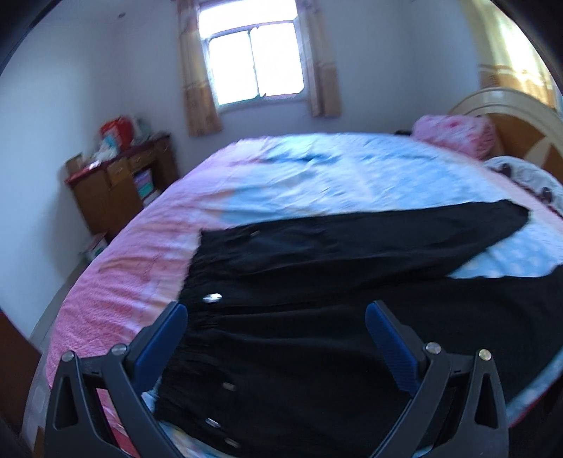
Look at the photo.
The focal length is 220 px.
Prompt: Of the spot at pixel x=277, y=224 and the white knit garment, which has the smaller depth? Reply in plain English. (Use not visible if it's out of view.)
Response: not visible

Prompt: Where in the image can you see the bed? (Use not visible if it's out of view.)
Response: x=316, y=169

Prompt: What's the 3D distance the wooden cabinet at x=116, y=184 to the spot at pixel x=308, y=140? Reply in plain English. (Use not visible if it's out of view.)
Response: It comes to 145.9 cm.

